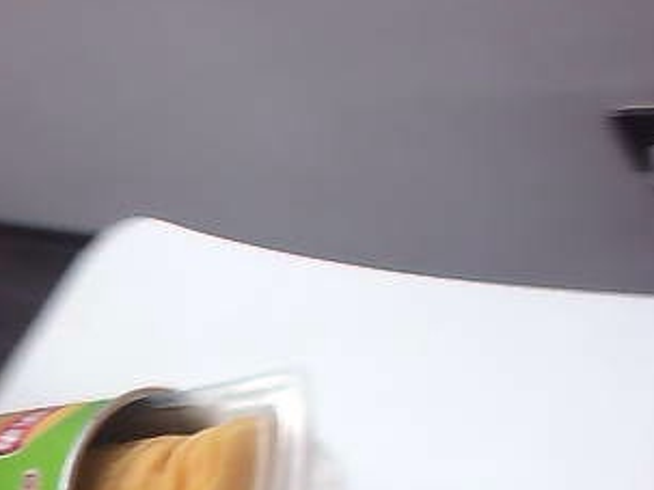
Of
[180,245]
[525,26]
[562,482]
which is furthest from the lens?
[525,26]

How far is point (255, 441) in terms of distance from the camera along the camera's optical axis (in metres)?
0.217

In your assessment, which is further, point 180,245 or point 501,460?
point 180,245

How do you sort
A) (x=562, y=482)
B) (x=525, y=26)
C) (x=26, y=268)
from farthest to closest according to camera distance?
(x=26, y=268) > (x=525, y=26) > (x=562, y=482)

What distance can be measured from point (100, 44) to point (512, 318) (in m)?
0.859

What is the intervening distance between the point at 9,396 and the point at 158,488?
0.496 metres

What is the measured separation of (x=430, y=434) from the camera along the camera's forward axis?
0.443 m

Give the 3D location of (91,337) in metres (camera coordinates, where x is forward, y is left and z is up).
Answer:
(0.659, 0.160, -0.063)

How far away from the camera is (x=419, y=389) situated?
18.20 inches

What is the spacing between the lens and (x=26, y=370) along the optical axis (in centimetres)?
68.2

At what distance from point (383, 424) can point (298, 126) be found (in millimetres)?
715

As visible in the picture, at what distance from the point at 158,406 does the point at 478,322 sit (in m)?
0.241

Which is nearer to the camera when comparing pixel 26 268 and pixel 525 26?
pixel 525 26

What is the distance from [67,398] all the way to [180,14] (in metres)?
0.545

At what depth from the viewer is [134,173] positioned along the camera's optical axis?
1.461 metres

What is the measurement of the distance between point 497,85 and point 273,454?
75.1 cm

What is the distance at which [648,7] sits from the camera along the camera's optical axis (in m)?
0.765

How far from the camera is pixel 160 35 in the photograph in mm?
1107

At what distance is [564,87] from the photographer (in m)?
0.887

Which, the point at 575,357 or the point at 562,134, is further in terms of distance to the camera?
the point at 562,134

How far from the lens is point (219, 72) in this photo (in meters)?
1.119

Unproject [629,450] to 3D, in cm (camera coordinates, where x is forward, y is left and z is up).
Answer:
(38.2, -11.7, -8.0)

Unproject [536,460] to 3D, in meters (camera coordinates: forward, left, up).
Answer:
(0.404, -0.086, -0.089)
